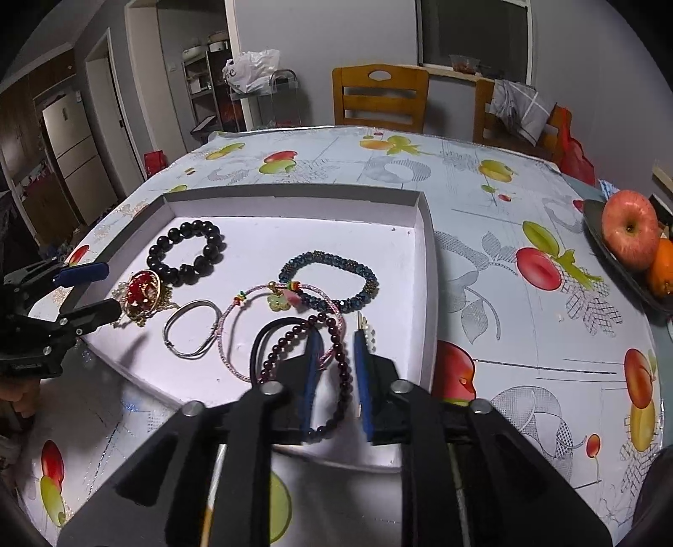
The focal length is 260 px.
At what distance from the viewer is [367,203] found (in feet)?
0.702

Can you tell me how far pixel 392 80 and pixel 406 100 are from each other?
0.109 metres

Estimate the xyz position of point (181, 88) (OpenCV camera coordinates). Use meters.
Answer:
(-1.422, -1.761, 1.628)

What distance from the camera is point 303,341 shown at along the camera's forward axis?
152 mm

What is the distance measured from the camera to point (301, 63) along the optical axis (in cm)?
94.2

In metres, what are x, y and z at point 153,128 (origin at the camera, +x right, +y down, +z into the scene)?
(-1.563, -1.279, 1.571)

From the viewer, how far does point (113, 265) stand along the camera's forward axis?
0.662 ft

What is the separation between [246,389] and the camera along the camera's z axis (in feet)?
0.432

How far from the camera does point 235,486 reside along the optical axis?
0.127 ft

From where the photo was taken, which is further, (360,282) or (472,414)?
(360,282)

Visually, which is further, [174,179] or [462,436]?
[174,179]

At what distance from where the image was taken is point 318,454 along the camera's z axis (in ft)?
0.345

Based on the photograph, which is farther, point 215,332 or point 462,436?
point 215,332

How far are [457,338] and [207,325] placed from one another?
16.7cm

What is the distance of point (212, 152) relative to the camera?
461 millimetres

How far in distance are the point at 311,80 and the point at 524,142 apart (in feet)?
3.293

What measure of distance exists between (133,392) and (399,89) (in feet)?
3.974

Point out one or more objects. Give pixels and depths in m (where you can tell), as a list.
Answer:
- fruit-print cloth (526, 269): 0.180 m
- white tray (425, 236): 0.170 m
- black bead bracelet (187, 248)
- silver bangle (192, 328)
- dark red bead bracelet (337, 370)
- apple (629, 229)
